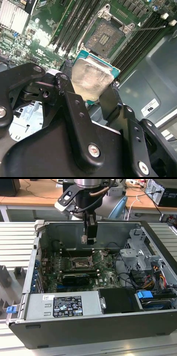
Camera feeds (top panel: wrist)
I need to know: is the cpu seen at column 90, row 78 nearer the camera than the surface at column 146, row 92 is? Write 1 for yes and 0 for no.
1
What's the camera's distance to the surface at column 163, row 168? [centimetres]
The camera is 9.0 centimetres from the surface at column 163, row 168.
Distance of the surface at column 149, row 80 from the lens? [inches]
Looks like 10.3 inches.
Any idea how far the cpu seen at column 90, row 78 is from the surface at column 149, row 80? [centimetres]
Roughly 15.8 centimetres.
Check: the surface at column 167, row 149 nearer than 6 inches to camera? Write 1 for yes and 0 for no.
1
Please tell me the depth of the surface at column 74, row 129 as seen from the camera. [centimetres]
That's 6.8 centimetres.
